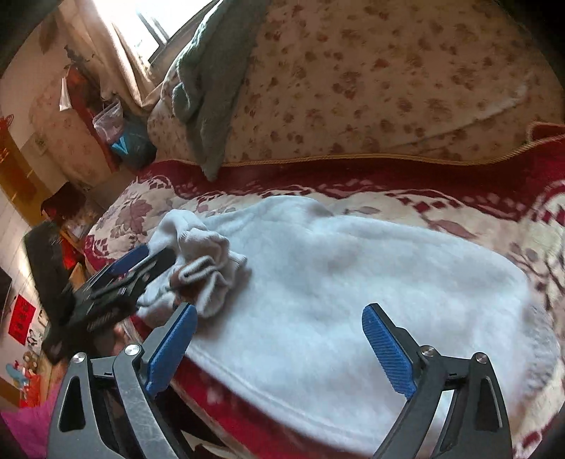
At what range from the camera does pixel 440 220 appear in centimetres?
23.4

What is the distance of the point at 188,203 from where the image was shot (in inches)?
25.08

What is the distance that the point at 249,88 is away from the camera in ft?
1.520

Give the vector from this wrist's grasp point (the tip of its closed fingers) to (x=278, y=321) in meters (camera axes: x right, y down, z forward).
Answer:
(-0.002, 0.038, 0.070)

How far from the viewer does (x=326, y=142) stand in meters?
0.416

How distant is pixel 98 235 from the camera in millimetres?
588

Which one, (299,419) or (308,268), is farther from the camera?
(308,268)

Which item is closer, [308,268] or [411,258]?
[411,258]

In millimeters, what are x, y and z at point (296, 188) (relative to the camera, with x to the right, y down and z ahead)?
(35, -113, 436)

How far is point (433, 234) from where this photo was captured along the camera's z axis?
158mm

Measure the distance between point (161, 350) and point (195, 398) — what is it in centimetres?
21.4

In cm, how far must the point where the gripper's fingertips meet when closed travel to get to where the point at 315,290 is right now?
7.2

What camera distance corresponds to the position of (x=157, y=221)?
2.039ft

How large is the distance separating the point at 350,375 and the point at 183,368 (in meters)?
0.235

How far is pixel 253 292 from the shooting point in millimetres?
242

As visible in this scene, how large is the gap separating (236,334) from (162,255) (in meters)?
0.111

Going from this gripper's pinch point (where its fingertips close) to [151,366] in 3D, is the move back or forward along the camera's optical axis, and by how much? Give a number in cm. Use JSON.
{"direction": "back", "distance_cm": 6.6}

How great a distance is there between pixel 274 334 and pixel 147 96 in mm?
1158

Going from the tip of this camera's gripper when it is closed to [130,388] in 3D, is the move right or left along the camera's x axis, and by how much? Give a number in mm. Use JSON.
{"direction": "left", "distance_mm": 51}

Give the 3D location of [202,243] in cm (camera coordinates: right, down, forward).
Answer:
(-9.3, 0.0, 25.0)

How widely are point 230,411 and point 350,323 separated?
17.0cm

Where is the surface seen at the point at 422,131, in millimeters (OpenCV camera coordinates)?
(261, -203, 293)

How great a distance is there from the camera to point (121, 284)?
0.132 metres

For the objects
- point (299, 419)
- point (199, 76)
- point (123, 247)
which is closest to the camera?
point (299, 419)

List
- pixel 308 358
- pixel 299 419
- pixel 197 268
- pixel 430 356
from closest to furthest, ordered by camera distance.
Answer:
pixel 430 356 → pixel 299 419 → pixel 308 358 → pixel 197 268

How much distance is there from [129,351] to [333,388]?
0.427 ft

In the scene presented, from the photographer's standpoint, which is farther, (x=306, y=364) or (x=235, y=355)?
(x=235, y=355)
